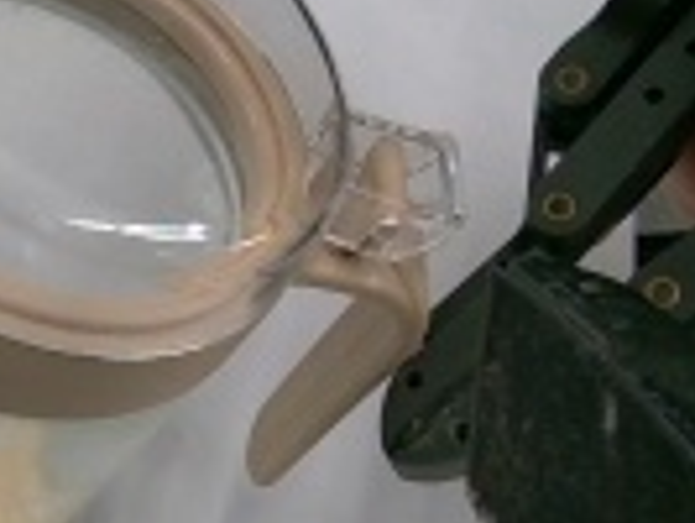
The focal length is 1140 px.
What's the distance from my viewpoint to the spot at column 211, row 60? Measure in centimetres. It's 16.8 cm away.
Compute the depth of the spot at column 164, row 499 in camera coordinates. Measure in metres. Estimated at 0.232 m.
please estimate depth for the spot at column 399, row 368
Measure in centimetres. Looks like 19.2 cm.
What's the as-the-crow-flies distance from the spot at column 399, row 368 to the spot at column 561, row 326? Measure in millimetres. Just about 99 mm.
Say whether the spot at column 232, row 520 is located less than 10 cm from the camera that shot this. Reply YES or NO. NO.
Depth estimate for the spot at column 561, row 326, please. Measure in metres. The spot at column 561, row 326 sits about 0.094 m away.
